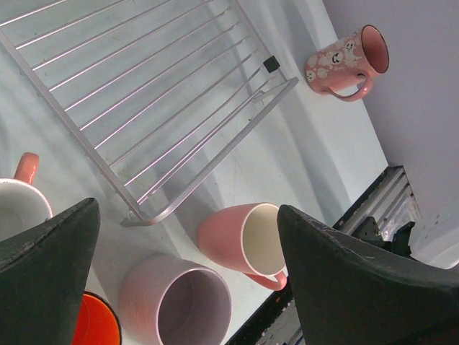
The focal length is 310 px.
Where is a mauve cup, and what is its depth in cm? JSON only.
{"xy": [174, 299], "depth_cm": 38.2}
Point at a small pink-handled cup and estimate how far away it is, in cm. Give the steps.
Location: (346, 64)
Edge pixels: (335, 42), (364, 95)
Size in the image = sqrt((364 - 335)^2 + (95 - 42)^2) = 60 px
Real size: about 10.9 cm
Depth = focal length * real size / size in the image = 310 * 10.9 / 60 = 56.3 cm
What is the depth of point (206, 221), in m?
0.410
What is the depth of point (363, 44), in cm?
53.3
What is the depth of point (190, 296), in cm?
38.7
